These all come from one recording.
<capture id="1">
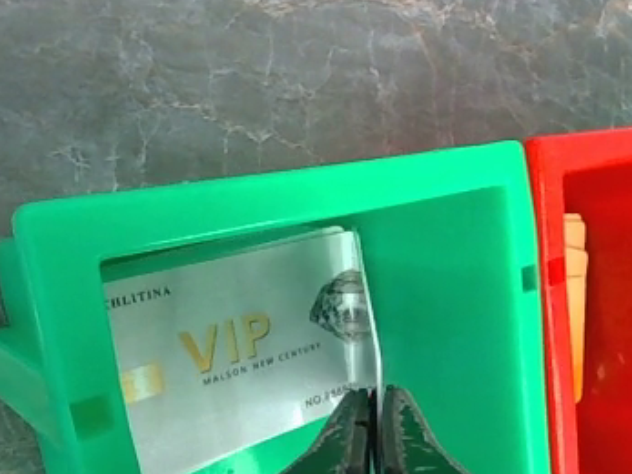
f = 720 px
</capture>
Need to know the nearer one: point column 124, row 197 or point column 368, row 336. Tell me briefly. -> Closer: point column 124, row 197
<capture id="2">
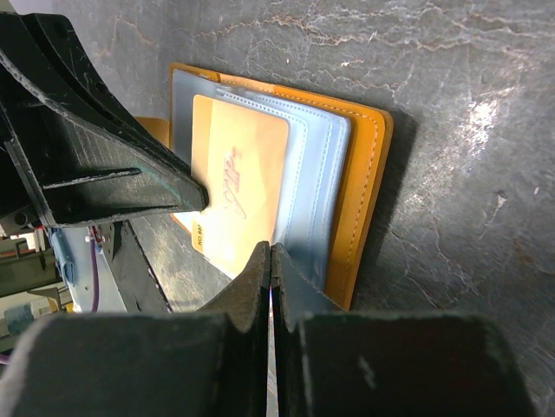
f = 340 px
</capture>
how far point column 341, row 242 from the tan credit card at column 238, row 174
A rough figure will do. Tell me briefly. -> Best guess: 60 mm.
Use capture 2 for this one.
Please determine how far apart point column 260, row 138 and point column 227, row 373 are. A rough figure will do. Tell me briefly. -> Estimated: 115 mm.
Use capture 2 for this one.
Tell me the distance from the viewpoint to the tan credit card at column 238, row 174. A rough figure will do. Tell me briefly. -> 156 mm or so.
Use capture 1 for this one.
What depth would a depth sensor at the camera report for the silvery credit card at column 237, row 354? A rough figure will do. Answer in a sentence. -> The silvery credit card at column 237, row 354 sits about 199 mm away.
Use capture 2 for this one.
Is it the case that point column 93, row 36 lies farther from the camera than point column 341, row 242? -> Yes.
